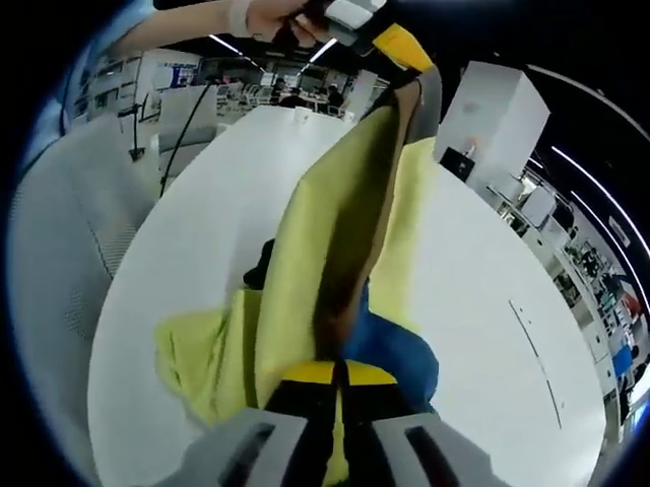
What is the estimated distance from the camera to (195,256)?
173 mm

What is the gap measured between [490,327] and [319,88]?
6.256 metres

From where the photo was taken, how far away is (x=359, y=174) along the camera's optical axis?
10.7 centimetres

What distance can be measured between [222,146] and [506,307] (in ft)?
2.122

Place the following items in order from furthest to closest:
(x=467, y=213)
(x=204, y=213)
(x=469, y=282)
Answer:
(x=467, y=213), (x=469, y=282), (x=204, y=213)

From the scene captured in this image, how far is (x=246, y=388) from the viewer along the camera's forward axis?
3.78 inches

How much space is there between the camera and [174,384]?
0.294 feet

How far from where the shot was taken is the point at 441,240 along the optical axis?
347 mm

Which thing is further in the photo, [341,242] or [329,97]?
[329,97]

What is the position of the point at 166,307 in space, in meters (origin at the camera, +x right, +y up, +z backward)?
(-0.135, -0.038, -0.128)

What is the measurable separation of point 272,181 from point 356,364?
0.978 feet

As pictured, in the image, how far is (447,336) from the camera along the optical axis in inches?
7.78

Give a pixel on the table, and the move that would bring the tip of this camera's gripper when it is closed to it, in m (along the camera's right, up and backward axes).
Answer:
(203, 203), offset (-0.180, 0.127, -0.101)

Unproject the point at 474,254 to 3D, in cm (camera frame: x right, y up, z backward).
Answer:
(27.8, 1.1, -36.6)

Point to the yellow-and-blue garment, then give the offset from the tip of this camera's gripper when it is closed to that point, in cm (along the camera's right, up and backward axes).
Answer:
(325, 254), offset (-1.7, 5.8, 0.9)

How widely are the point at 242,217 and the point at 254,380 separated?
0.613 feet

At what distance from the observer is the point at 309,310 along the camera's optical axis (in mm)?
112

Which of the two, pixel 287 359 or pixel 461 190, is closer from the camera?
pixel 287 359

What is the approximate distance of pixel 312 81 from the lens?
419.7cm
